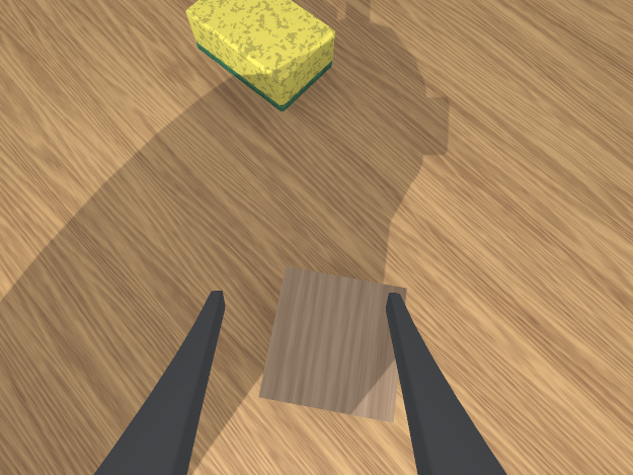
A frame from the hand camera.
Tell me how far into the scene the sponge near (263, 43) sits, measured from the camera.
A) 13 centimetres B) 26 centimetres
B

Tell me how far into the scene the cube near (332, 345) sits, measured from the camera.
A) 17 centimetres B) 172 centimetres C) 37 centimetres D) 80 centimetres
A

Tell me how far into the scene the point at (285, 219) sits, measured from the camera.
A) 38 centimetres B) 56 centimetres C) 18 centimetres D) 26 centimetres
D

